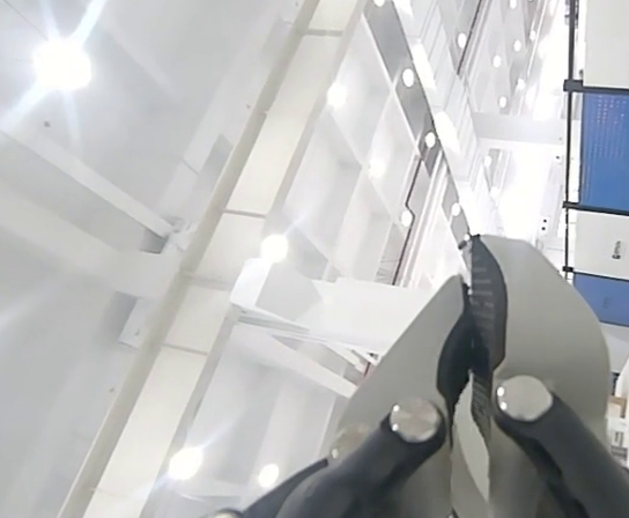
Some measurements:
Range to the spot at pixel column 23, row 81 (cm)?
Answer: about 347 cm
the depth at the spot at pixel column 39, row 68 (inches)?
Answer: about 138 in
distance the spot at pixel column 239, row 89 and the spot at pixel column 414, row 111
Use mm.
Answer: about 1907 mm
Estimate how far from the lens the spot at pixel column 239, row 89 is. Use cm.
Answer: about 427 cm
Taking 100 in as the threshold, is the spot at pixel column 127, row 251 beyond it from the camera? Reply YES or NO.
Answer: YES
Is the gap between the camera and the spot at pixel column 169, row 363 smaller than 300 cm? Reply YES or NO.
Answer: NO
